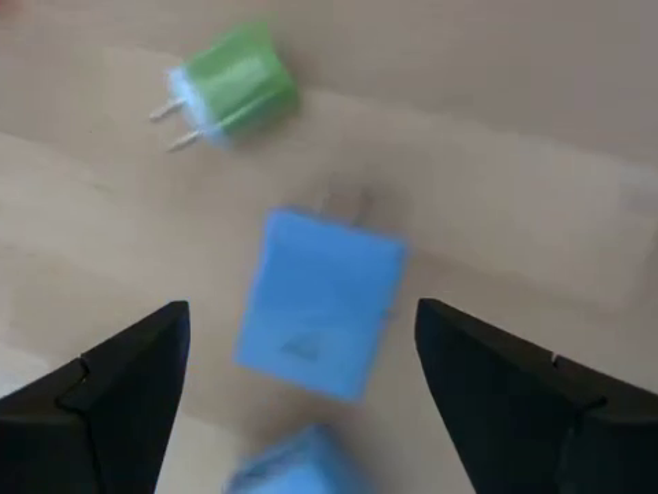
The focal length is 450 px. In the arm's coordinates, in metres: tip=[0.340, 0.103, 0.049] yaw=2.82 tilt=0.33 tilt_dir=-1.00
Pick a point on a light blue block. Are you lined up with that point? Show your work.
Light blue block: at (329, 266)
Going straight down, the gripper lands at: (326, 287)
Gap right in the image ≈ 0.001 m
Gap up in the image ≈ 0.007 m
Image right, in the arm's axes = (cos(yaw), sin(yaw)) = (cos(2.82), sin(2.82)) = (-0.949, 0.316)
Image up, in the arm's axes = (-sin(yaw), cos(yaw)) = (-0.316, -0.949)
Move = gap right × image right + gap up × image up = 0.001 × (-0.949, 0.316) + 0.007 × (-0.316, -0.949) = (-0.003, -0.006) m
Target = tip + move = (0.340, 0.103) + (-0.003, -0.006) = (0.337, 0.097) m
Distance to move = √((-0.003)² + (-0.006)²) = 0.007 m
Lined up (within 0.02 m)? 0.007 < 0.02, so yes
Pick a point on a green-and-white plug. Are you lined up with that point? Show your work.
Green-and-white plug: at (232, 84)
Going straight down, the gripper lands at: (326, 287)
Gap right in the image ≈ -0.030 m
Gap up in the image ≈ 0.063 m
Image right, in the arm's axes = (cos(yaw), sin(yaw)) = (cos(2.82), sin(2.82)) = (-0.949, 0.316)
Image up, in the arm's axes = (-sin(yaw), cos(yaw)) = (-0.316, -0.949)
Move = gap right × image right + gap up × image up = -0.030 × (-0.949, 0.316) + 0.063 × (-0.316, -0.949) = (0.009, -0.069) m
Target = tip + move = (0.340, 0.103) + (0.009, -0.069) = (0.349, 0.034) m
Distance to move = √(0.009² + (-0.069)²) = 0.070 m
Lined up (within 0.02 m)? 0.070 ≥ 0.02, so no
